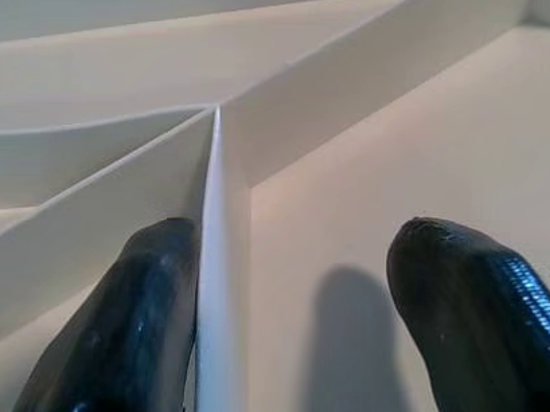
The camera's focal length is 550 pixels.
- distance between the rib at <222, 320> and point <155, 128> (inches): 2
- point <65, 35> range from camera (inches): 7
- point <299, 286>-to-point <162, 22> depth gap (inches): 2
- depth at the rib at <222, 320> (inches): 4
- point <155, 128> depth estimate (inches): 5
